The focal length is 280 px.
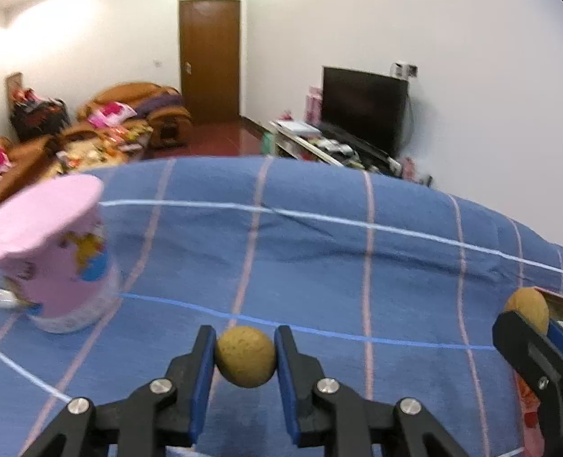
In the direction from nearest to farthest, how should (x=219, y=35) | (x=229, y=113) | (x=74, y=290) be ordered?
(x=74, y=290)
(x=219, y=35)
(x=229, y=113)

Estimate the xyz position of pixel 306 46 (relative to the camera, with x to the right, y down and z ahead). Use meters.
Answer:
(0.290, -1.718, 2.174)

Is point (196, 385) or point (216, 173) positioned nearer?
point (196, 385)

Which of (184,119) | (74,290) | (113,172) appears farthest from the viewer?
(184,119)

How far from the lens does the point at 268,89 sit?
122.99 inches

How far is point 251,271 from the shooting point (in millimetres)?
198

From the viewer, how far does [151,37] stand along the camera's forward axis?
2872 mm

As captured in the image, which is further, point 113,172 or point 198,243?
point 113,172

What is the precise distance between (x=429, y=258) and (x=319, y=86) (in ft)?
7.63

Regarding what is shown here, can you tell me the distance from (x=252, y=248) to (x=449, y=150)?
1374mm

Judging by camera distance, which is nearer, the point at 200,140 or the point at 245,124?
the point at 200,140

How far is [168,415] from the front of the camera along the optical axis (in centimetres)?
5.8

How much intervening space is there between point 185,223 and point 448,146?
1405 millimetres

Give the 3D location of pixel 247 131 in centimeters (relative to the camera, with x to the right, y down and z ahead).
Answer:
(-45.3, -142.5, 382.0)

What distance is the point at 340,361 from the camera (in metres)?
0.15

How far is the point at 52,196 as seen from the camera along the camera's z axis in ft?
0.44

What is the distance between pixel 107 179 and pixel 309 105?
2124 mm

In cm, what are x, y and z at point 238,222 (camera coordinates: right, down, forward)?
(-3.4, -0.5, 21.7)

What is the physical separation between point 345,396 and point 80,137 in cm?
332.7

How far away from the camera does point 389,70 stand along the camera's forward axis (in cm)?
141.4

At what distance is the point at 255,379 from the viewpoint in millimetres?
94

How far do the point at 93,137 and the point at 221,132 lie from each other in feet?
5.78

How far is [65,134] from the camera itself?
2246 mm
